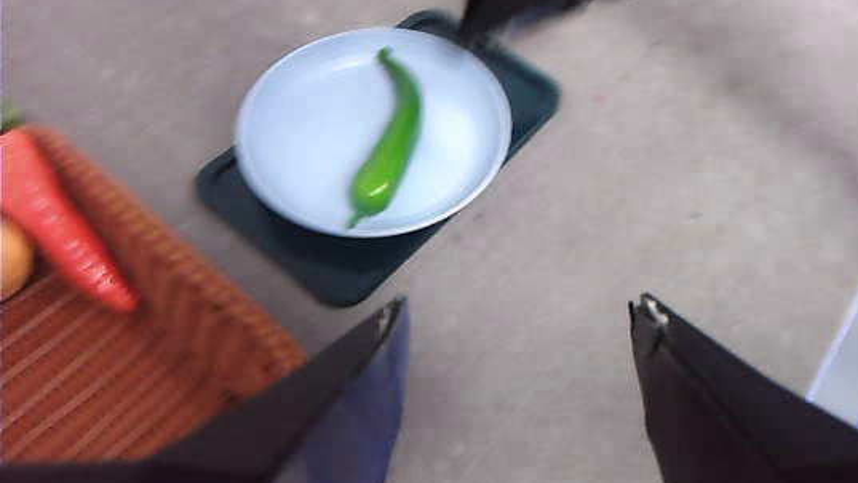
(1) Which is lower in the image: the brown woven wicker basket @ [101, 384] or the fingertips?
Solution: the brown woven wicker basket @ [101, 384]
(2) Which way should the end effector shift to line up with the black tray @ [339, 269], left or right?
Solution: left
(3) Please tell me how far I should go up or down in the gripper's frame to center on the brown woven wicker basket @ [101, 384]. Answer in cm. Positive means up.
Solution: -20.1
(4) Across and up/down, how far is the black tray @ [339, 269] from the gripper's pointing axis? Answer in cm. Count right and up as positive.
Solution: (-12.8, -16.7)
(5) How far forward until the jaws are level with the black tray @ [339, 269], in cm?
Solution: 33.4
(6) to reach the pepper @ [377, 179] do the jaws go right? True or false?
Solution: false
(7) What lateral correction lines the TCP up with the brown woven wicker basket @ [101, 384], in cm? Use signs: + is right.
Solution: -25.4
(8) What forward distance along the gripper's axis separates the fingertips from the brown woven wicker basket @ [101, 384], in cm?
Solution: 25.2
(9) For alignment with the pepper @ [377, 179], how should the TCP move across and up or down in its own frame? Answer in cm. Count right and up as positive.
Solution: (-10.5, -11.6)
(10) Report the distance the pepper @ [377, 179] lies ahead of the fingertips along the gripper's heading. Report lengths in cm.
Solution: 37.4
